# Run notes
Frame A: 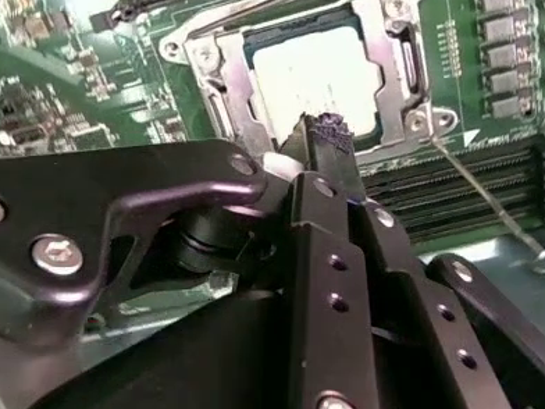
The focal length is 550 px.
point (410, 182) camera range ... 0.23 metres.
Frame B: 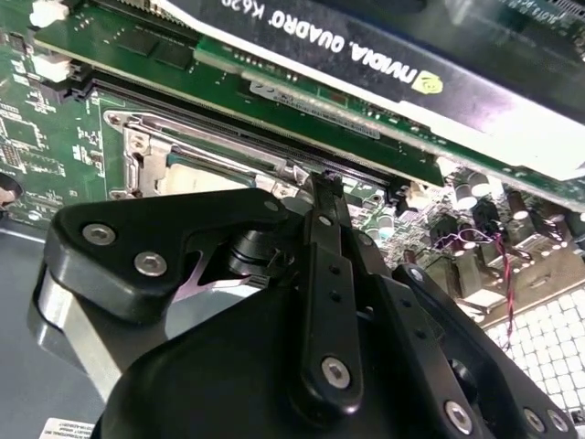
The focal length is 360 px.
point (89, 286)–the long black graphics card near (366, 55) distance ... 0.06 metres.
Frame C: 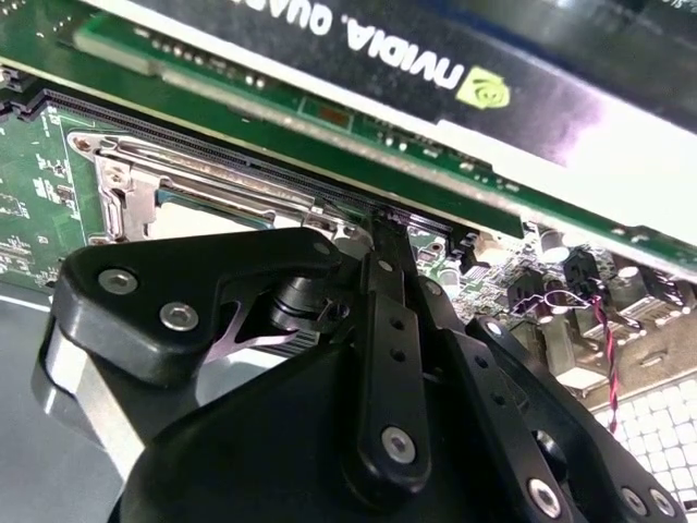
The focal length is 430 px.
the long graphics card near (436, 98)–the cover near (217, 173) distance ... 0.11 metres.
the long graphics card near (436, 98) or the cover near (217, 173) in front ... The long graphics card.
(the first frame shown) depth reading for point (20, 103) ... 0.21 metres.
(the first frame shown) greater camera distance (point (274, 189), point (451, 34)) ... Point (451, 34).
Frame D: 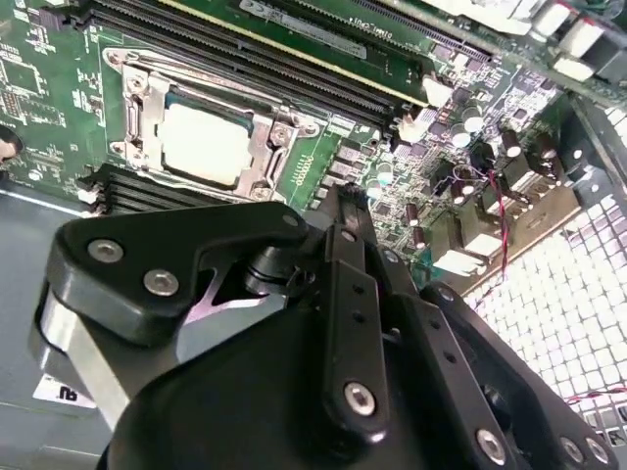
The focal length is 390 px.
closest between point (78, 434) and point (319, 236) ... Point (319, 236).
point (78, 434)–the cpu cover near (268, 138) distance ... 0.17 metres.
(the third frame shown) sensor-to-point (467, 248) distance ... 0.14 metres.
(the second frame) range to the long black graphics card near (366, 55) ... 0.06 metres.
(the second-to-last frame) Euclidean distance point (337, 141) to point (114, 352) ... 0.05 metres.
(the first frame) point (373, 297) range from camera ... 0.11 metres.
